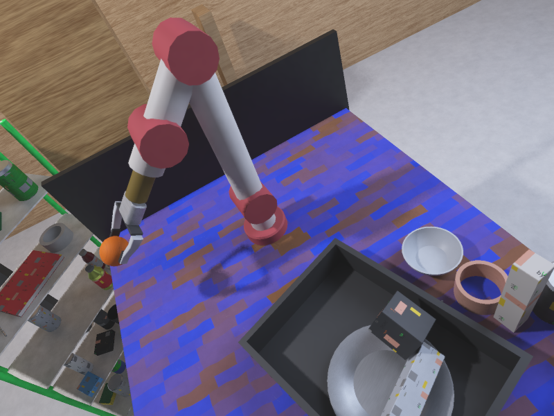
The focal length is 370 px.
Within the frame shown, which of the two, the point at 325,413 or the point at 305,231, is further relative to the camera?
the point at 305,231

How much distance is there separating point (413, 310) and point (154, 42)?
0.643 metres

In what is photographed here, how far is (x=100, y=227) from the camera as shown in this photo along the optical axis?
1.106 metres

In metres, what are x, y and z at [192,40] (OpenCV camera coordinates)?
(-0.132, -0.261, 0.581)

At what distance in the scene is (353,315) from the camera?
30.42 inches

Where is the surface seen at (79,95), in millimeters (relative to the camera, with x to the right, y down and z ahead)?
(-724, -414, 1365)

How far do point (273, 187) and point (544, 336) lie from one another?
70.8 cm

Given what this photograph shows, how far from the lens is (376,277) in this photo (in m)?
0.777

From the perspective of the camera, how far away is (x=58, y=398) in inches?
53.50

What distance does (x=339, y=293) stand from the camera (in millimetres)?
813

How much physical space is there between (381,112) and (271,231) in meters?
1.899

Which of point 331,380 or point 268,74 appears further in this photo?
point 268,74

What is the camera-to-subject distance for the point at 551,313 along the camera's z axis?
2.091 feet

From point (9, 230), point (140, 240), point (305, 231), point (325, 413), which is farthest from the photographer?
point (9, 230)

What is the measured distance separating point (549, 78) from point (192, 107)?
2525mm

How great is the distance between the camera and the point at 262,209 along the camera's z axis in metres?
0.874

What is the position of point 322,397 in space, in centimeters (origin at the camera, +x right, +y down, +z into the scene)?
(8.4, 35.2, 69.0)

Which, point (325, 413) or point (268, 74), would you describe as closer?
point (325, 413)

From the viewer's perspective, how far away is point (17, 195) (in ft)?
3.985

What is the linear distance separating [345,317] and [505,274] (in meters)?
0.312

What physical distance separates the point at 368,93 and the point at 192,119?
6.599 feet

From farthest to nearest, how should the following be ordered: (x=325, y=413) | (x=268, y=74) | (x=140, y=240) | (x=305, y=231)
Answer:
(x=268, y=74) > (x=305, y=231) > (x=140, y=240) > (x=325, y=413)

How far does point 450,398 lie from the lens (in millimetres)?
618
